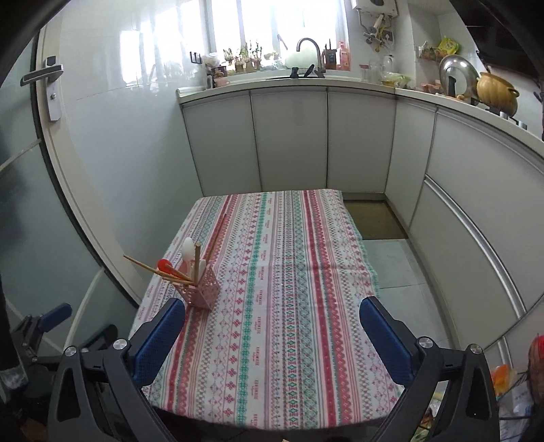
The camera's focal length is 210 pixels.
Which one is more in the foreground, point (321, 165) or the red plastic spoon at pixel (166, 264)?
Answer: The red plastic spoon at pixel (166, 264).
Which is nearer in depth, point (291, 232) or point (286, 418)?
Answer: Point (286, 418).
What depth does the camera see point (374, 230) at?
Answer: 110.9 cm.
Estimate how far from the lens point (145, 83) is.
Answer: 60.0 cm.
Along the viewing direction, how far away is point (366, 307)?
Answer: 10.3 cm.
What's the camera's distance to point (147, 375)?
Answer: 6.6 cm.
